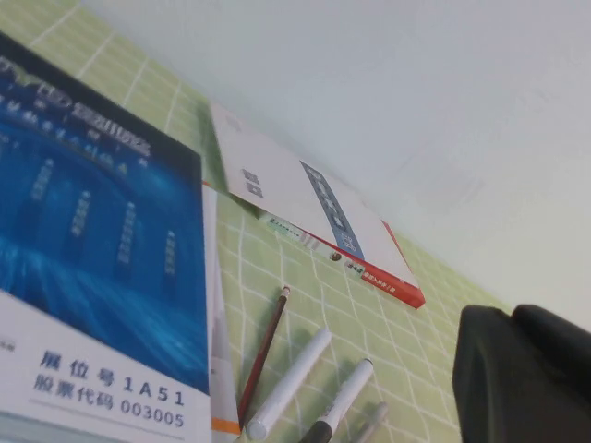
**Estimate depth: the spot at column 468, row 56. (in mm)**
739 mm

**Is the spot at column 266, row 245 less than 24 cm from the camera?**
nope

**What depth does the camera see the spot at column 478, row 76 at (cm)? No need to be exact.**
75 cm

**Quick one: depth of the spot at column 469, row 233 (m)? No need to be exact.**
0.89 m

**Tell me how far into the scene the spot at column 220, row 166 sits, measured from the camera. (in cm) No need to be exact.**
61 cm

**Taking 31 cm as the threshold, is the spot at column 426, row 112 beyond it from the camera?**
yep

